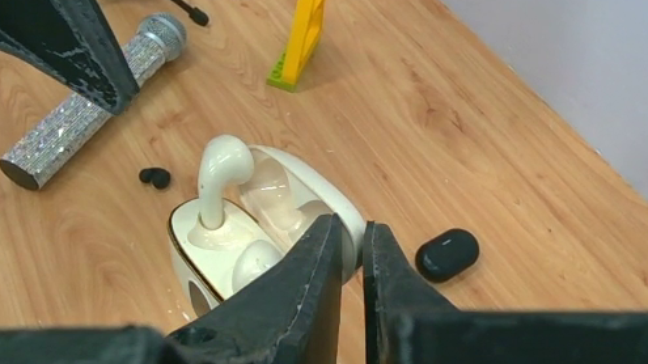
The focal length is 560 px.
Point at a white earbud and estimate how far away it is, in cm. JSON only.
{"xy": [228, 159], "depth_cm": 15.3}
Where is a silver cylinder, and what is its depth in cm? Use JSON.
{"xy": [51, 143], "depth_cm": 47.6}
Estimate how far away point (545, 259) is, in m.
0.556
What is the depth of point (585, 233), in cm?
58.9
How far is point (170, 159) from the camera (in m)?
0.533
